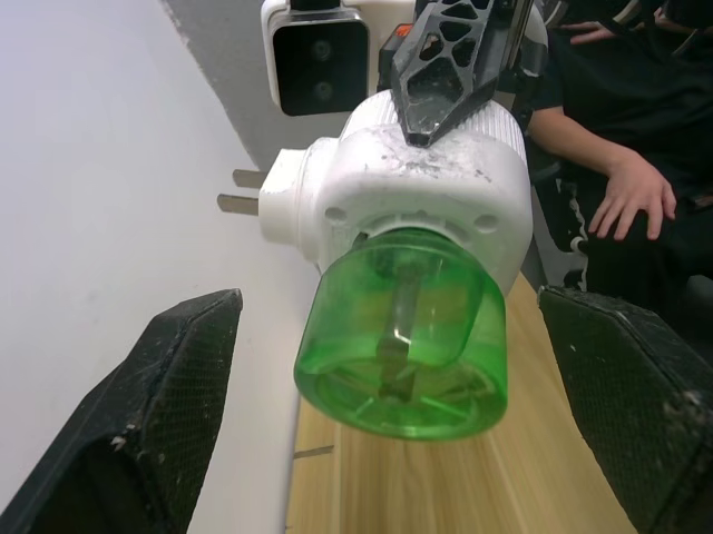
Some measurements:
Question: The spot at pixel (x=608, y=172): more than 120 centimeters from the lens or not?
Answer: No.

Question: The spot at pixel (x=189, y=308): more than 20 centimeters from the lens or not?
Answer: No.

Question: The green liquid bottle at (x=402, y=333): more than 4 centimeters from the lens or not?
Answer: Yes.

